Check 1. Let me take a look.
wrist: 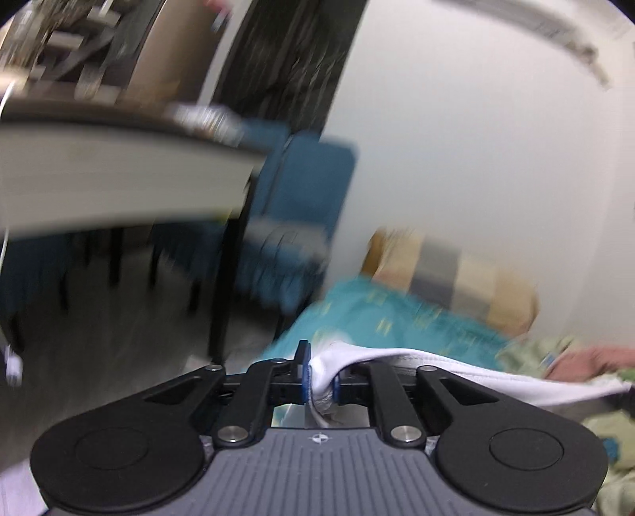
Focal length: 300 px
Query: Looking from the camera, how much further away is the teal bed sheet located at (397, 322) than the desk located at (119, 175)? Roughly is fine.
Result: 44 cm.
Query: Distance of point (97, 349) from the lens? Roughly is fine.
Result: 85 cm.
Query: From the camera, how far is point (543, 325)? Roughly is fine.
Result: 116 cm.
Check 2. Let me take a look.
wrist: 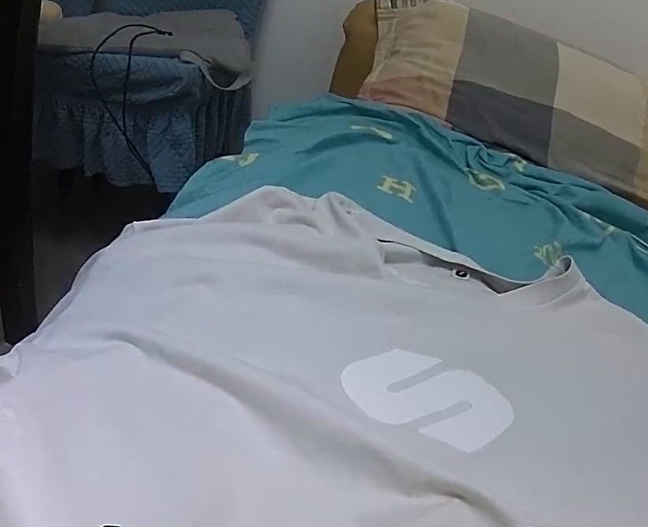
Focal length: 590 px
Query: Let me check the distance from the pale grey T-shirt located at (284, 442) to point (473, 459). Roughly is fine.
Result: 10 cm.
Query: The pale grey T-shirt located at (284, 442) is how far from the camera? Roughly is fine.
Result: 27 cm.
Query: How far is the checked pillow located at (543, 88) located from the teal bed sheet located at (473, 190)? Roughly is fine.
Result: 36 cm.
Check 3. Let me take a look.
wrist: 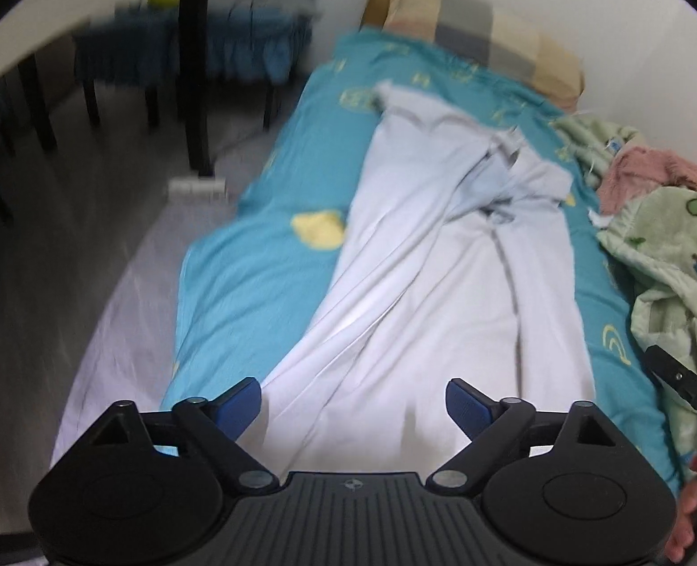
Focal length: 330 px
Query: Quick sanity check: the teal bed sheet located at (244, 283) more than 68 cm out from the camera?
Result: No.
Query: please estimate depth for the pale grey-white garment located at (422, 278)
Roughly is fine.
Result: 30 cm.
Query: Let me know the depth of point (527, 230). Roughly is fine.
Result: 37 cm.
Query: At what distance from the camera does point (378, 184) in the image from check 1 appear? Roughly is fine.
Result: 136 cm.
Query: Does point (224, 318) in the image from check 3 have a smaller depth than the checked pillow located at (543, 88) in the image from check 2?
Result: Yes.
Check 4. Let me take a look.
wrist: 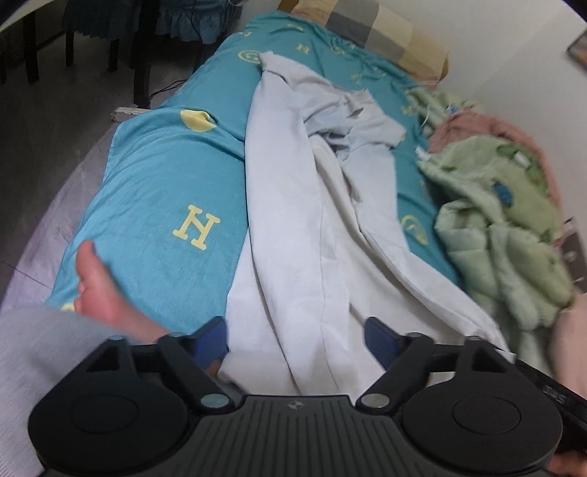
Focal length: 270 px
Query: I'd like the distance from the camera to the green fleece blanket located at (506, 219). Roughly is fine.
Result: 45 cm.
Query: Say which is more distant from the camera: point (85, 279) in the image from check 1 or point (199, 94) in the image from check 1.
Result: Point (199, 94) in the image from check 1.
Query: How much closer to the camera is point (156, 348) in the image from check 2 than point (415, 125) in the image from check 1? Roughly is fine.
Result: 92 cm.
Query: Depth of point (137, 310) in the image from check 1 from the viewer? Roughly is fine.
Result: 116 cm.
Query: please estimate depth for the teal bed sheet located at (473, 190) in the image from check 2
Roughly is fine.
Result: 70 cm.
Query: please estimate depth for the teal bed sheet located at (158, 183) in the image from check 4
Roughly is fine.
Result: 31 cm.
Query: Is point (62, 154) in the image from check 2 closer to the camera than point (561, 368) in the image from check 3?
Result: No.
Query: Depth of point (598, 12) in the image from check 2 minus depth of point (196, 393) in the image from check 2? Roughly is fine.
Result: 77 cm.
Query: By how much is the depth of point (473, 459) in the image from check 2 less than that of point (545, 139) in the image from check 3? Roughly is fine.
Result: 35 cm.
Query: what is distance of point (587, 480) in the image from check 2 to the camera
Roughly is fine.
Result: 28 cm.
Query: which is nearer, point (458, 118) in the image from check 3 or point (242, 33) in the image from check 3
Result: Point (458, 118) in the image from check 3.
